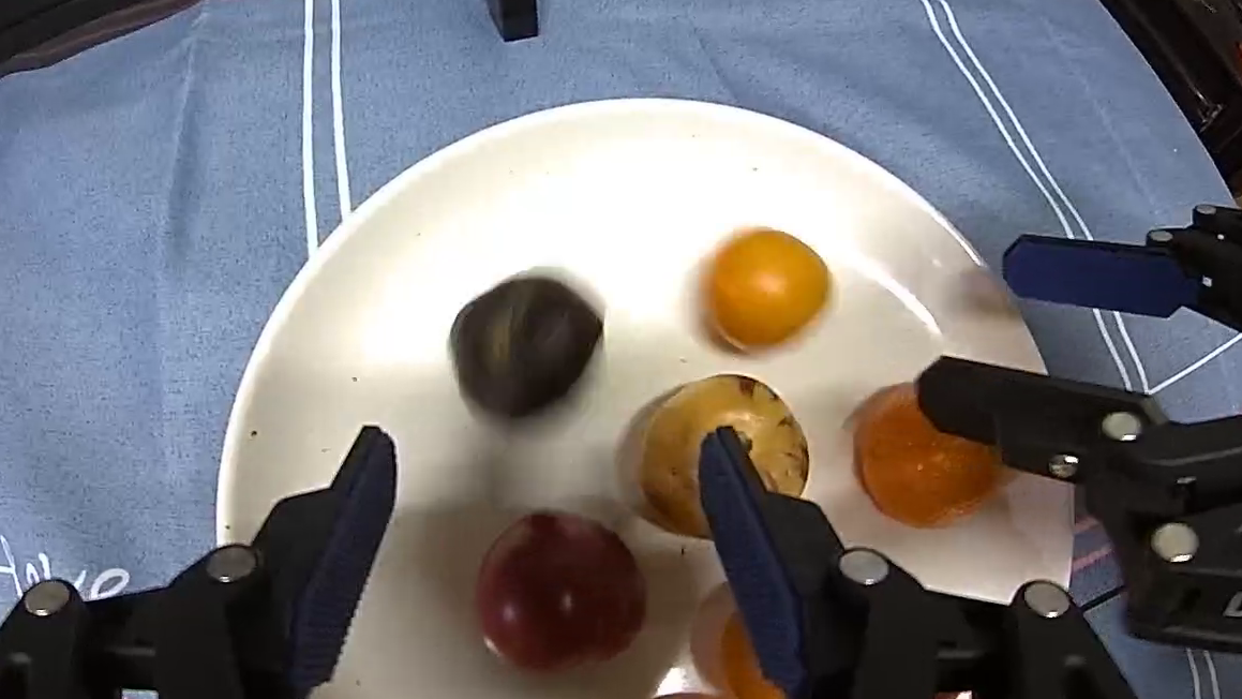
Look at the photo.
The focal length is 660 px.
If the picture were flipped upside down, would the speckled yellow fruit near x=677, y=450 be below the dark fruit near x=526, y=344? No
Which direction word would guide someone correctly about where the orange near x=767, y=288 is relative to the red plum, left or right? Right
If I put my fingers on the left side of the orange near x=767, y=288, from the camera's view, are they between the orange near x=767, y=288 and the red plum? Yes
